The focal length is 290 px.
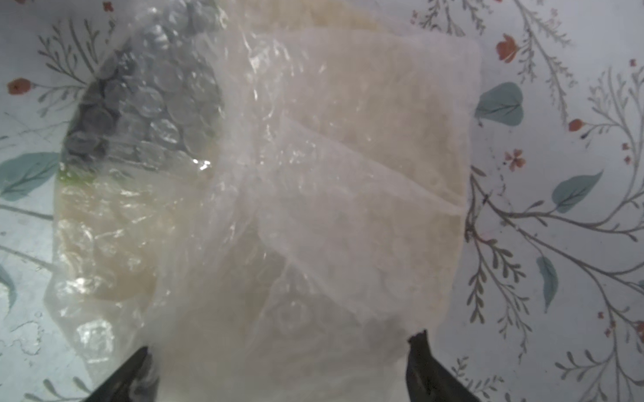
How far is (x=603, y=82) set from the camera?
171mm

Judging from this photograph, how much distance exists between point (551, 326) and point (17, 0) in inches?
11.00

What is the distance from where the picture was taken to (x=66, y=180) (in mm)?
86

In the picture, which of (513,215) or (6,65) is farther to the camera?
(513,215)

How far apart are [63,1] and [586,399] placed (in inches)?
12.16

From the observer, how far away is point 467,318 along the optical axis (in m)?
0.157

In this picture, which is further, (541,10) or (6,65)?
(541,10)

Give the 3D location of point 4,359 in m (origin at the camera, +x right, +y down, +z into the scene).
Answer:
(-0.127, 0.059, 0.099)

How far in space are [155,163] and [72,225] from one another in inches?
1.33

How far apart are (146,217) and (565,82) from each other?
0.206 meters

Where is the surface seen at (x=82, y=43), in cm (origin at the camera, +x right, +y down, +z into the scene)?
(-9.4, -5.8, 10.1)

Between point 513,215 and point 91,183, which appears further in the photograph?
point 513,215

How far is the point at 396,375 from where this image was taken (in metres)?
0.119

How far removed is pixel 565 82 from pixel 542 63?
0.016 m

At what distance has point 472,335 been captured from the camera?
0.158 m

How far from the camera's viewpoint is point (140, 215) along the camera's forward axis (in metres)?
0.097

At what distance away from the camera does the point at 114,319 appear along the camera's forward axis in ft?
0.314

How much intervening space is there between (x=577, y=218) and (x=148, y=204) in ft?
0.684

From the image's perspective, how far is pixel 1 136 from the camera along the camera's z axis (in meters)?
0.095

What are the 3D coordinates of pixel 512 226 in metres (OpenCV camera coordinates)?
(0.094, 0.012, 0.161)

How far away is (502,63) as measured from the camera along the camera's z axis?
0.505 feet
